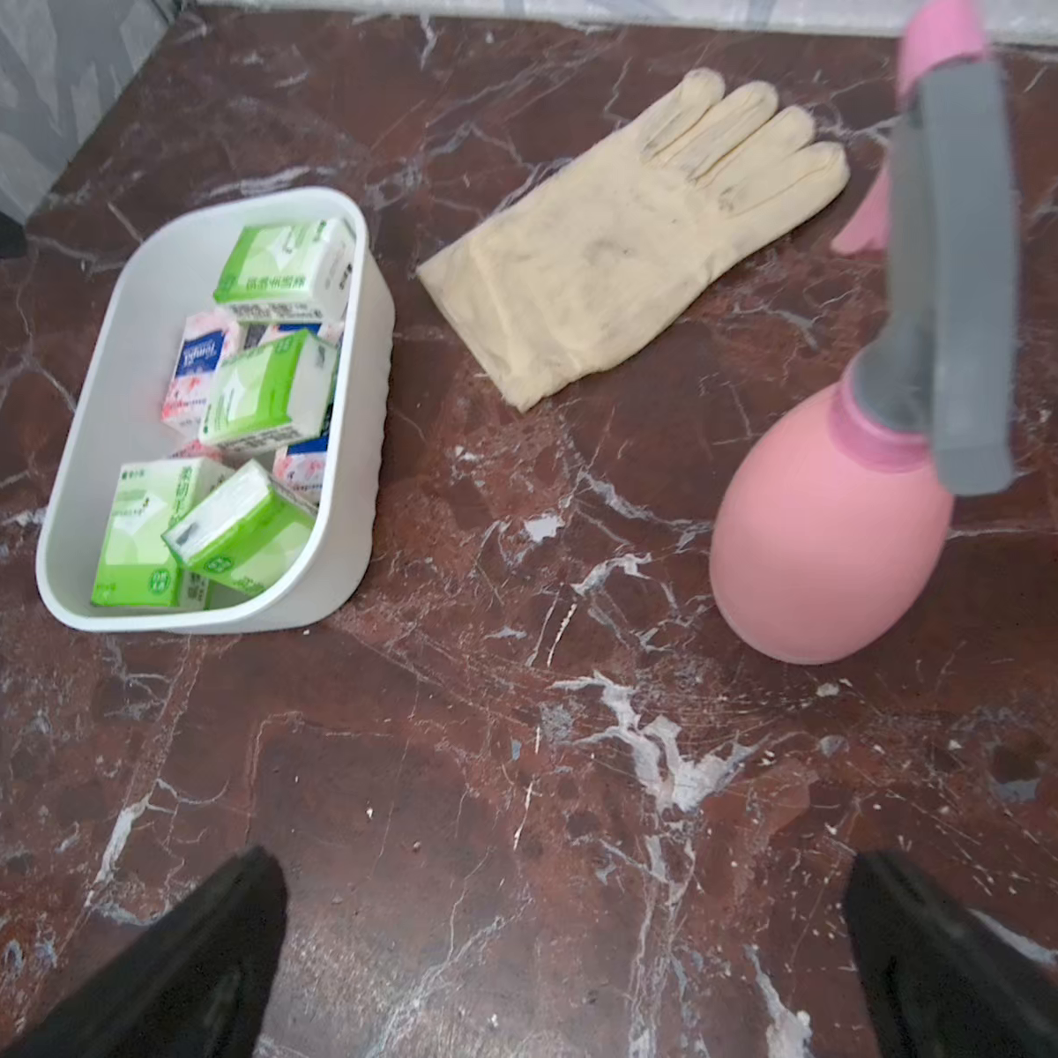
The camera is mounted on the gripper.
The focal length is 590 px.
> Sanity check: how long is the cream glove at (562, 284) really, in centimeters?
Maybe 25 cm.
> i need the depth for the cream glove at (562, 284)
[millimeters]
It's 363 mm away.
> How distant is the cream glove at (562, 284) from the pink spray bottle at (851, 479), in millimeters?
About 248 mm apart.
